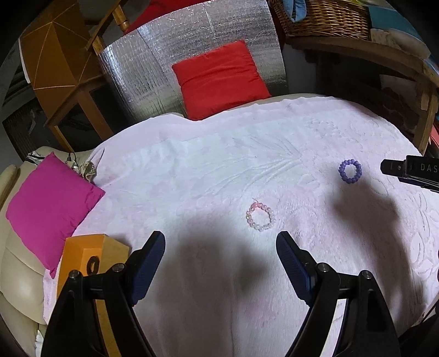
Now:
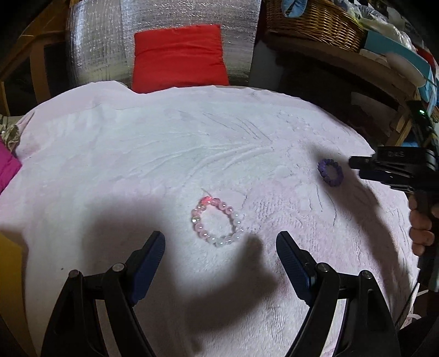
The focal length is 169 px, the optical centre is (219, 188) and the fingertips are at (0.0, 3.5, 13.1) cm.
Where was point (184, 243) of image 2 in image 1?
[242, 230]
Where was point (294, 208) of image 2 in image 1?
[311, 205]
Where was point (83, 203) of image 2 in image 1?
[176, 214]
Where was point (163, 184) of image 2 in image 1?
[229, 197]
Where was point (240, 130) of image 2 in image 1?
[278, 148]
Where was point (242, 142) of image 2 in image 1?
[278, 159]
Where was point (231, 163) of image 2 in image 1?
[270, 178]
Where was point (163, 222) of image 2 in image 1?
[229, 220]
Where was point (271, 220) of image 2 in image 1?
[294, 214]
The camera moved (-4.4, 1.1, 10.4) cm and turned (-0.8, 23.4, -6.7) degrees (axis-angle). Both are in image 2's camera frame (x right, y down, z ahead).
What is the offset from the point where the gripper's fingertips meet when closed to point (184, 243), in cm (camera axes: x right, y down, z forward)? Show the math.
Match in image 1: (242, 230)
Lens distortion: too large to triangulate
Estimated depth: about 13.4 cm
Right of the camera: about -2.9 cm
Down from the camera: about 4.5 cm
From the fingertips = (right, down, depth) - fingertips = (-2.9, 4.5, 13.4) - (0.0, 3.5, 13.1) = (-2.9, 1.0, 0.3) cm
Between the fingers? maybe
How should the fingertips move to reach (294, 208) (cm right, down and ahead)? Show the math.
Match in image 1: (311, 205)
Lens distortion: too large to triangulate
Estimated depth: about 16.5 cm
Right of the camera: about 7.9 cm
Down from the camera: about 2.1 cm
From the fingertips = (right, down, depth) - fingertips = (7.9, 2.1, 16.5) - (0.0, 3.5, 13.1) = (7.9, -1.4, 3.4) cm
Between the fingers? no
